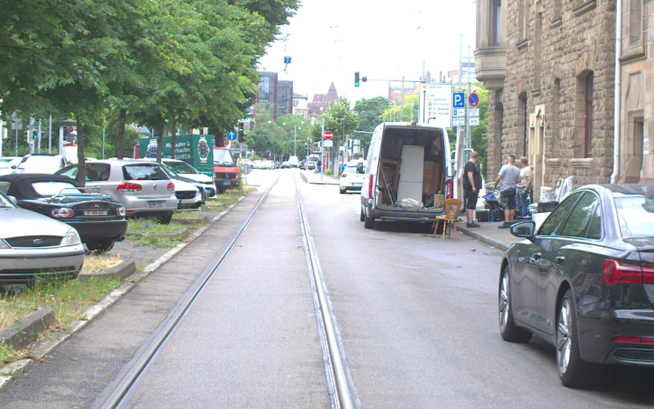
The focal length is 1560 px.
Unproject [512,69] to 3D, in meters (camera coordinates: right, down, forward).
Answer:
(5.89, -4.26, 49.65)

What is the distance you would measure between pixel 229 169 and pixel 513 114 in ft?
46.3

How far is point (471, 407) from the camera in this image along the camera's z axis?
10.1 m

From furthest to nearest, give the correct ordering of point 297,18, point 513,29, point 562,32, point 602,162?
point 297,18
point 513,29
point 562,32
point 602,162

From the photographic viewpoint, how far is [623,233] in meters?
10.8

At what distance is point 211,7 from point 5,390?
93.1 ft

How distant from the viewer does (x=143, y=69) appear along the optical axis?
30.8m

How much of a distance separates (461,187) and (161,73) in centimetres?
764

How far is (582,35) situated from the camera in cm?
3705

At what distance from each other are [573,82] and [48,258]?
995 inches

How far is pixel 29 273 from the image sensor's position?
633 inches

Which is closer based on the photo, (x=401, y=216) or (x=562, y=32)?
(x=401, y=216)

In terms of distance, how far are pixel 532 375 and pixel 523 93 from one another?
123 feet

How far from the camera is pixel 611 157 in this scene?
1312 inches

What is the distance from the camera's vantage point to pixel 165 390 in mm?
10534

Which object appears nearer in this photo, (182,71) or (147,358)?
(147,358)

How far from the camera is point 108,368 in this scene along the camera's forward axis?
11.5 meters

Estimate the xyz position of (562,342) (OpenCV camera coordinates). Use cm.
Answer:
(177, 103, 1184)

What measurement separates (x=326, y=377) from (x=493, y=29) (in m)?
41.0

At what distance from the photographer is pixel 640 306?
10090 millimetres

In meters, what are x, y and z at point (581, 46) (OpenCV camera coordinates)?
(6.03, -3.73, 37.17)

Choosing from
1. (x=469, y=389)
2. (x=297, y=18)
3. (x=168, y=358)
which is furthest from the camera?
(x=297, y=18)
